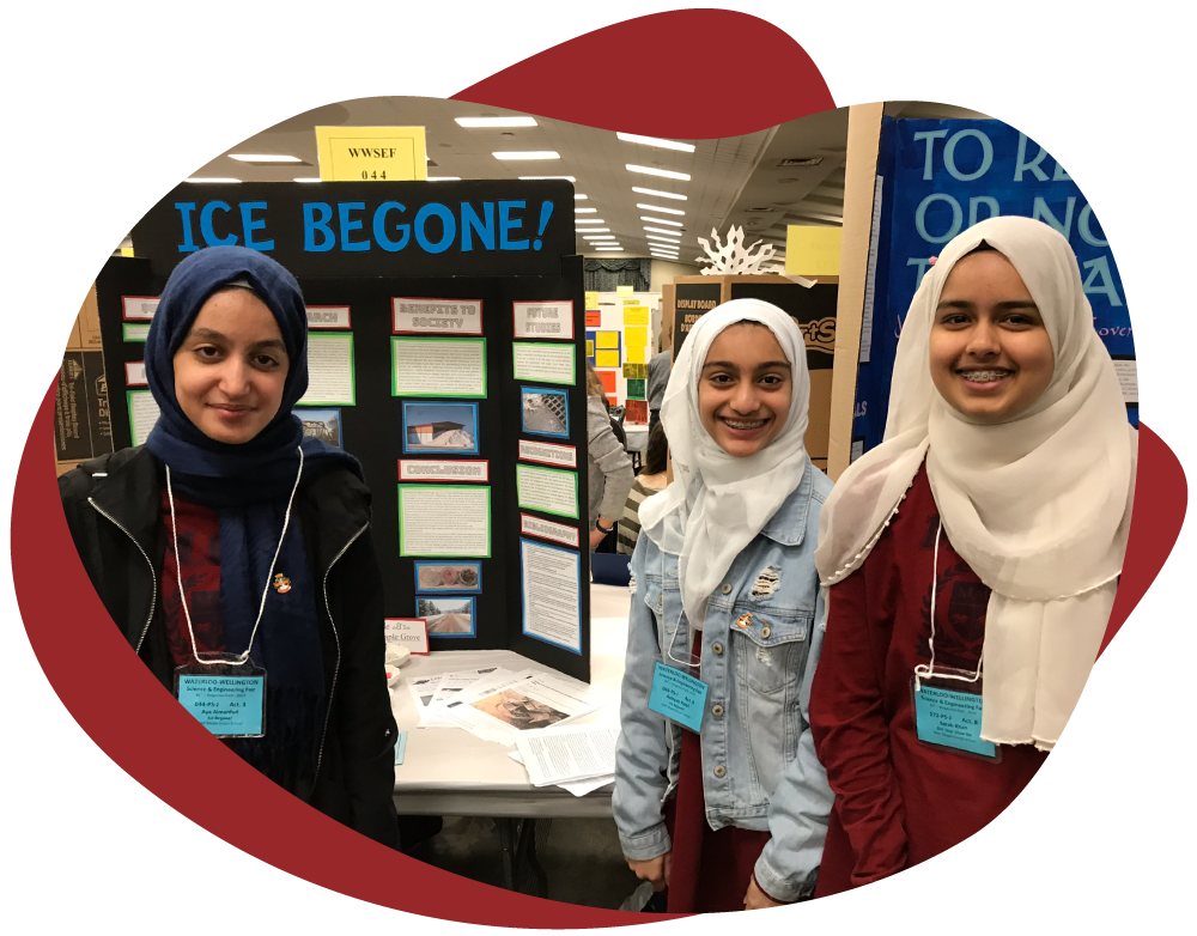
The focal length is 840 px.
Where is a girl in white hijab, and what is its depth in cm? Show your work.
Position in the image: (970, 552)
Endpoints: (893, 873), (1046, 226)
Apparent size = √((1046 − 893)² + (873 − 226)²) = 665 px
True size ≈ 65.5 cm
Distance = focal length × true size ÷ apparent size = 840 × 65.5 ÷ 665 = 82.7 cm
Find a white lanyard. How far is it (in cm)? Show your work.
Position in the image: (267, 578)
Endpoints: (210, 664), (301, 447)
Apparent size = √((301 − 210)² + (664 − 447)²) = 235 px
True size ≈ 27.3 cm
Distance = focal length × true size ÷ apparent size = 840 × 27.3 ÷ 235 = 97.6 cm
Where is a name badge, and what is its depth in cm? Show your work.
Position in the image: (224, 699)
Endpoints: (175, 679), (265, 715)
Apparent size = √((265 − 175)² + (715 − 679)²) = 97 px
True size ≈ 11.2 cm
Distance = focal length × true size ÷ apparent size = 840 × 11.2 ÷ 97 = 97.0 cm
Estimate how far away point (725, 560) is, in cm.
103.4
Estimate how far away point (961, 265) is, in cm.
78.0
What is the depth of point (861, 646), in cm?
93.3
